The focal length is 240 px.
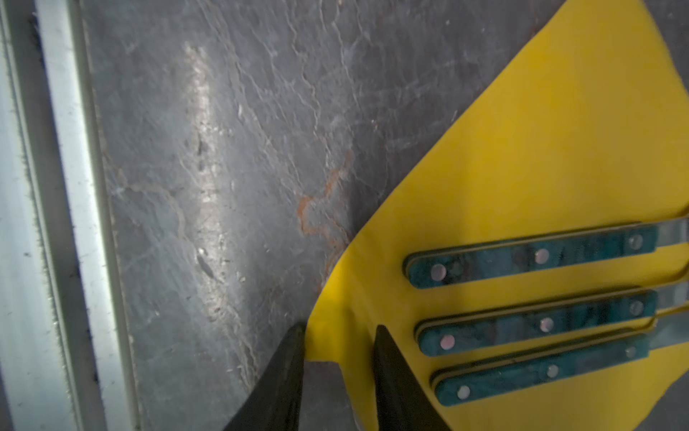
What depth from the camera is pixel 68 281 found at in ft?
0.273

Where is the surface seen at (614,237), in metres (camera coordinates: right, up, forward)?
(0.120, -0.013, 0.105)

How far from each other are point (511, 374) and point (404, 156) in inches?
4.12

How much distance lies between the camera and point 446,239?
0.102m

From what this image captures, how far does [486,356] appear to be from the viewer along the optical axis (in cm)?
11.3

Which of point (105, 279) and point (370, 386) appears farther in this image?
point (370, 386)

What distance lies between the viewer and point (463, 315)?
0.106 meters

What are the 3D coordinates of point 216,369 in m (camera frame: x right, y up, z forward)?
(-0.048, -0.060, 0.095)

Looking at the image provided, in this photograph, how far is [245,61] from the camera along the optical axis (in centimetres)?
8.2

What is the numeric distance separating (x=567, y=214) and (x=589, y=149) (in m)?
0.028

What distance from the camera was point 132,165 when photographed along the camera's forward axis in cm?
8.1

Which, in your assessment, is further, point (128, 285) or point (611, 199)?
point (611, 199)

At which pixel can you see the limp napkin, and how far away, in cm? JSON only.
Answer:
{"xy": [559, 130], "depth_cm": 10.3}

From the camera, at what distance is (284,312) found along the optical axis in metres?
0.097

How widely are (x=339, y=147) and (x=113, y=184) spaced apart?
77mm

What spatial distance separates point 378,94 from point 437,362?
112 mm

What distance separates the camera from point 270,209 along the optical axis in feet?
0.295
